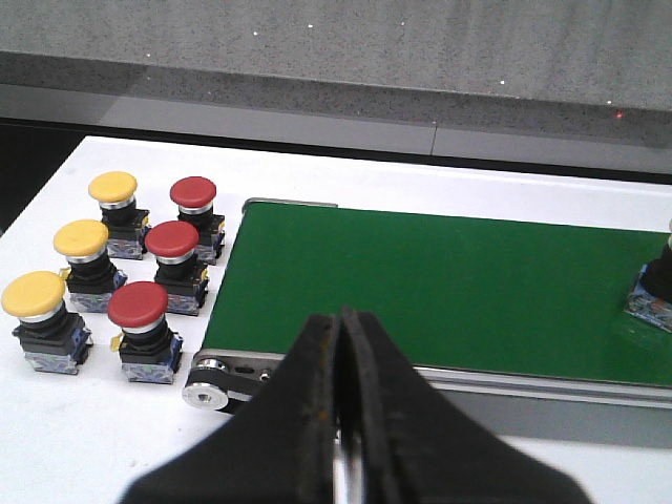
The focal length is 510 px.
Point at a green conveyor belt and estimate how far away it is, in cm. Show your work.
Location: (481, 294)
Opposite edges: (226, 274), (622, 306)
Apparent span = sqrt((622 - 226)^2 + (306 - 274)^2) = 397 px
True span: about 28.0 cm
Distance from the camera = focal length * true span / apparent span = 510 * 28.0 / 397 = 36.0 cm
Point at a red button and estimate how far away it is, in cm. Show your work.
Location: (139, 303)
Opposite edges: (108, 304), (167, 304)
Apparent span = 167 - 108 = 59 px
True span: about 3.7 cm
Distance from the camera = focal length * true span / apparent span = 510 * 3.7 / 59 = 32.0 cm
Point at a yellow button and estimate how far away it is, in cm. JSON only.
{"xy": [34, 294], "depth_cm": 34.0}
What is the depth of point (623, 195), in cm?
57.7
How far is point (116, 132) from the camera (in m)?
0.626
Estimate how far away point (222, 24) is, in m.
0.652
